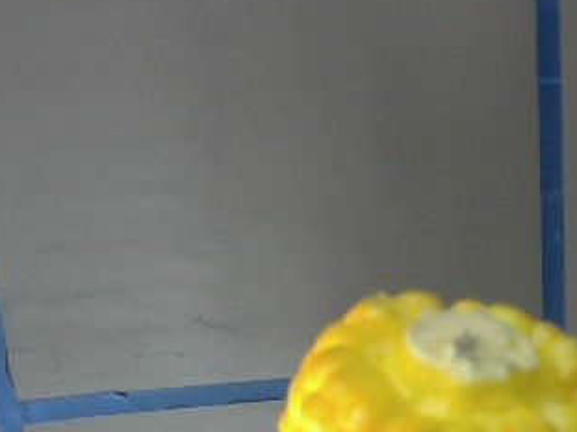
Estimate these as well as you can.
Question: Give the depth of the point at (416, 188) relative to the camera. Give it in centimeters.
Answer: The camera is 35 cm from the point at (416, 188).

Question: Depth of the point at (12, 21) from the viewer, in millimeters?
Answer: Roughly 347 mm.

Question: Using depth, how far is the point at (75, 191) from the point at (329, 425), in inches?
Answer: Best guess: 10 in.

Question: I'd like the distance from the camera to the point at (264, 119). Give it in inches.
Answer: 14 in.

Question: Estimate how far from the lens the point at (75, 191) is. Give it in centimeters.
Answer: Roughly 36 cm from the viewpoint.

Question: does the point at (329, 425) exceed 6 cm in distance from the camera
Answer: yep

